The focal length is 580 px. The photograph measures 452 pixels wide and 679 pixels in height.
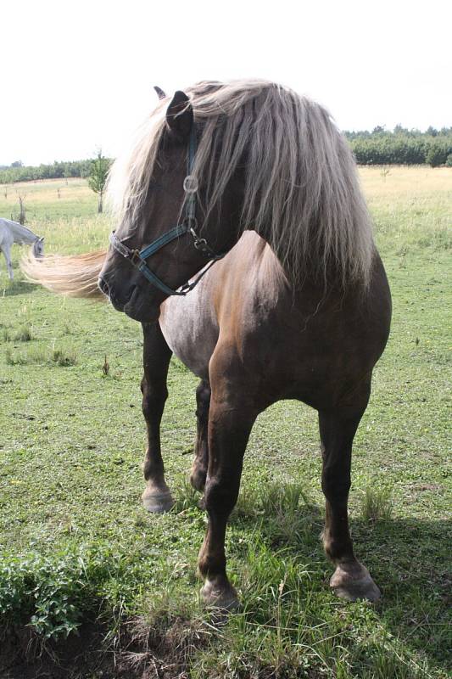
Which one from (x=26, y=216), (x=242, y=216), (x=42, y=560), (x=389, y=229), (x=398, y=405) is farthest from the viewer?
(x=26, y=216)

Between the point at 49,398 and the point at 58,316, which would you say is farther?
the point at 58,316

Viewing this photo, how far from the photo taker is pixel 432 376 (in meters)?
6.22

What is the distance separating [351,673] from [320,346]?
1321mm

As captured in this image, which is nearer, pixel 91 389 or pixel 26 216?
pixel 91 389

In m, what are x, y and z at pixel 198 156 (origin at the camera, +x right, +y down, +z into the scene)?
(-0.09, -0.60, 1.90)

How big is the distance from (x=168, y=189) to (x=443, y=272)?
10991 millimetres

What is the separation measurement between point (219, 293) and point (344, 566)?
1485 millimetres

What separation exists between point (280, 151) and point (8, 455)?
3459 mm

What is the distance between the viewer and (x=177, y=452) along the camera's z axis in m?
4.62

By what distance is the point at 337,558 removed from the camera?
116 inches

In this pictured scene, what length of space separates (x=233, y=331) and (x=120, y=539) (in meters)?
1.61

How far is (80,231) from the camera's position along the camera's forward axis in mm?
18969

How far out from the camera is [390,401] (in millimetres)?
5551

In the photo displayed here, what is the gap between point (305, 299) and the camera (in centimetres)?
223

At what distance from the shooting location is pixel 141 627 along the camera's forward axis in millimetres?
2578

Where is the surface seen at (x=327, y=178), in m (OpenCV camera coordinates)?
(0.34, -0.54, 1.96)

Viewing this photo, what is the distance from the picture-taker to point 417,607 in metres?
2.70

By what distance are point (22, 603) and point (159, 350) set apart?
1.77m

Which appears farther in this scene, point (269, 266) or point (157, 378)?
point (157, 378)

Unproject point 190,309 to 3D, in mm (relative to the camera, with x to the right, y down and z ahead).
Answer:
(-199, -168, 3264)

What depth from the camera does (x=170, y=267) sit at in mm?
2021

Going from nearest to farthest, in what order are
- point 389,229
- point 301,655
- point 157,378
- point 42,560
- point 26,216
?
1. point 301,655
2. point 42,560
3. point 157,378
4. point 389,229
5. point 26,216
